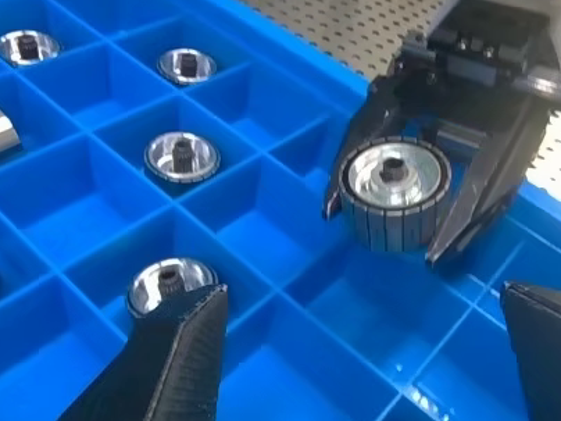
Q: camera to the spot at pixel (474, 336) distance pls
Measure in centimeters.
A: 20.4 centimeters
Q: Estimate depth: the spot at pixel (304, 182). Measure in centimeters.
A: 23.9 centimeters
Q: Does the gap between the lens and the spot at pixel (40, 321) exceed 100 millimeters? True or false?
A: True
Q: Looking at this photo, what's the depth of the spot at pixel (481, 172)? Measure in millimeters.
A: 185 millimeters
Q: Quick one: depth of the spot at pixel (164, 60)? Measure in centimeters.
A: 30.4 centimeters
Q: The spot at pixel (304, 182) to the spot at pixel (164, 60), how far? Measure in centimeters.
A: 11.9 centimeters
